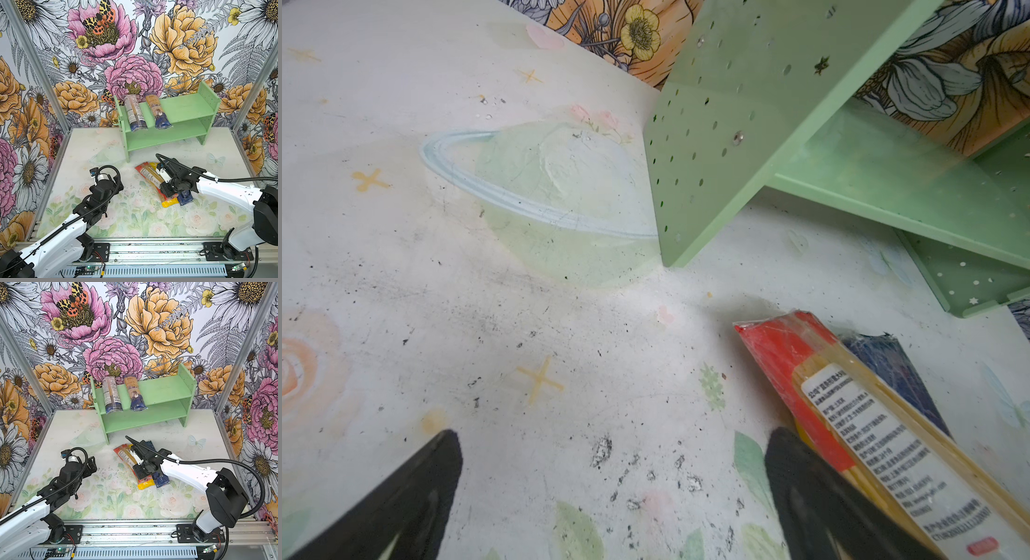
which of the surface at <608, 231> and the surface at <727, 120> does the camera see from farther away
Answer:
the surface at <608, 231>
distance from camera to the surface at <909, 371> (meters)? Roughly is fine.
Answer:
about 0.34 m
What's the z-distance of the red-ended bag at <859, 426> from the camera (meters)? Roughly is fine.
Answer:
about 0.22 m
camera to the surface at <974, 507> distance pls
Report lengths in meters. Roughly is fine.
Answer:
about 0.19 m
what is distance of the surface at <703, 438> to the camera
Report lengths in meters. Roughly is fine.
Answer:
about 0.24 m
